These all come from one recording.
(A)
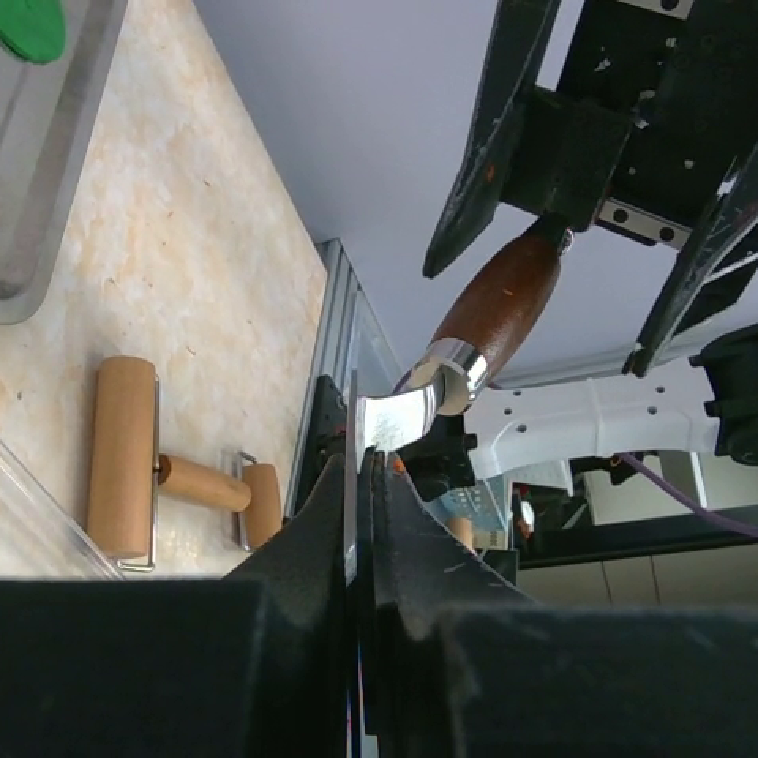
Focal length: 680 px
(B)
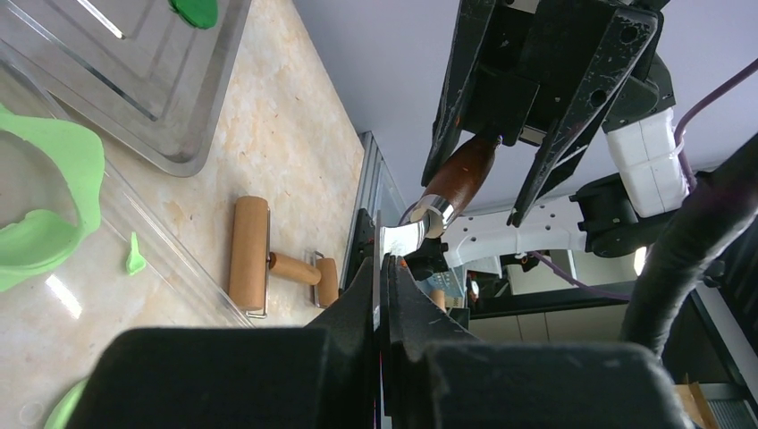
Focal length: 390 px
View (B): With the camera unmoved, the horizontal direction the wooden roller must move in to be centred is right.
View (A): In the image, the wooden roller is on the left.
